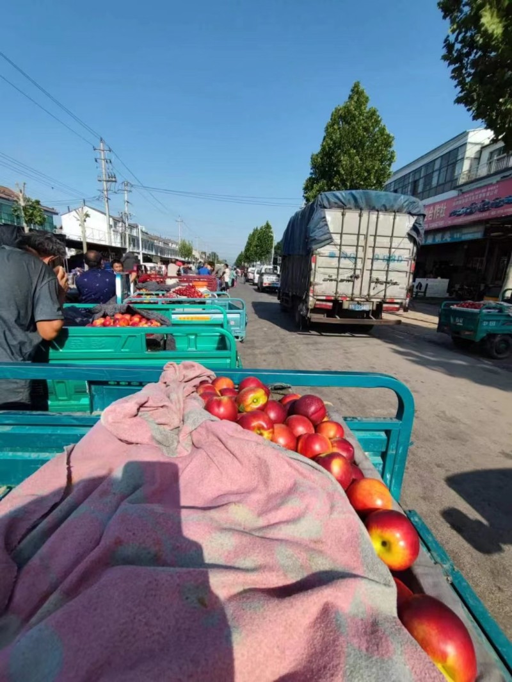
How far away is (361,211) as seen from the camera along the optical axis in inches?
372

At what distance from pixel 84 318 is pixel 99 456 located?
3898 millimetres

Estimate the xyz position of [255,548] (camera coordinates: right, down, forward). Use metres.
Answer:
(0.00, 0.68, 1.10)

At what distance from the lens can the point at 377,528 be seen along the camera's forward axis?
4.50ft

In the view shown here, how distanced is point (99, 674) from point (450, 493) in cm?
350

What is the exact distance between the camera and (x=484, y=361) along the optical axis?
26.3ft

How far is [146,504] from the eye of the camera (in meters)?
1.20

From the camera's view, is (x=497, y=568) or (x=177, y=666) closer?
(x=177, y=666)

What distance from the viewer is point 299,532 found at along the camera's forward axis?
1.20 m

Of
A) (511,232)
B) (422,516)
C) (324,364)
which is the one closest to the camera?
(422,516)

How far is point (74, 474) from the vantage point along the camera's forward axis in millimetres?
1462

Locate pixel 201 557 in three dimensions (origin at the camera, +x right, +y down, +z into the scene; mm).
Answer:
(-173, 687, 1069)

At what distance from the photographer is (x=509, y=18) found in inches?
241

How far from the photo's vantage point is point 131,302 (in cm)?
645

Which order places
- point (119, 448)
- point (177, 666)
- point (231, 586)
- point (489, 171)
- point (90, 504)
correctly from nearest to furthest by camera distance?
point (177, 666), point (231, 586), point (90, 504), point (119, 448), point (489, 171)

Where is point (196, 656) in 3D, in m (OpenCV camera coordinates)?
(-0.14, 0.73, 0.78)

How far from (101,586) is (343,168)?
822 inches

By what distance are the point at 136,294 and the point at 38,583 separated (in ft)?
25.1

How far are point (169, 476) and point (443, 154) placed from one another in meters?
33.7

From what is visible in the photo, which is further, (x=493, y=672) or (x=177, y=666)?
(x=493, y=672)

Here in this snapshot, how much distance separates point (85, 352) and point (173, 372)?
2.20 metres

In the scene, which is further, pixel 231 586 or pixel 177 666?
pixel 231 586

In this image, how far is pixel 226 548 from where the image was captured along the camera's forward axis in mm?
1093
